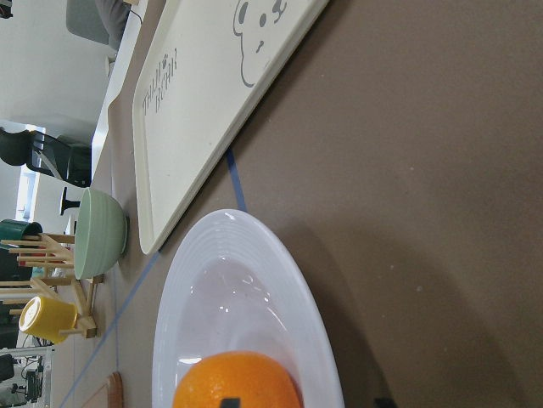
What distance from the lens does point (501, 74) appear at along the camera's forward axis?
139mm

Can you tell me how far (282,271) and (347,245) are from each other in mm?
38

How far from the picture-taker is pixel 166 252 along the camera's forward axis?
42.1 centimetres

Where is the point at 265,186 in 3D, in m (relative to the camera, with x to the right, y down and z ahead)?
(-0.004, -0.011, 0.266)

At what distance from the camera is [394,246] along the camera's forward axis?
17.1cm

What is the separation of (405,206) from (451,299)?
0.04 m

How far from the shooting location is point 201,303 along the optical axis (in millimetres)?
279

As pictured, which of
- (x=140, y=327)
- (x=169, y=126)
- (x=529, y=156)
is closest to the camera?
(x=529, y=156)

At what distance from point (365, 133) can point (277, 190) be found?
0.258 ft

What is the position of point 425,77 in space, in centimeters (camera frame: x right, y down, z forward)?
(6.5, -5.3, 16.6)

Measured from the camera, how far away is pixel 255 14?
0.972 ft

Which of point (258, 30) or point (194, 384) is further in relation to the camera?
point (258, 30)

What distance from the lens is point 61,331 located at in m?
0.68

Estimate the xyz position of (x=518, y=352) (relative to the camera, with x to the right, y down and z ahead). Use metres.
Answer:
(0.080, 0.048, 0.126)

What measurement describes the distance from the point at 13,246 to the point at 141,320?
20.86 inches

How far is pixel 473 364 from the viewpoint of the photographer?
137 millimetres

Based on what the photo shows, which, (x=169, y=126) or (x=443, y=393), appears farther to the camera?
(x=169, y=126)

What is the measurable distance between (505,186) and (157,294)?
1.253 feet

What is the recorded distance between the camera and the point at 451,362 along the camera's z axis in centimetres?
14.4

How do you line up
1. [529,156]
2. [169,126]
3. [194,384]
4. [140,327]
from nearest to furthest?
[529,156] → [194,384] → [169,126] → [140,327]

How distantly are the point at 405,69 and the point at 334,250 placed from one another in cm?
9.3

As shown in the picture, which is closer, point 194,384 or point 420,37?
point 420,37

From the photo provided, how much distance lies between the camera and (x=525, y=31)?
134 mm
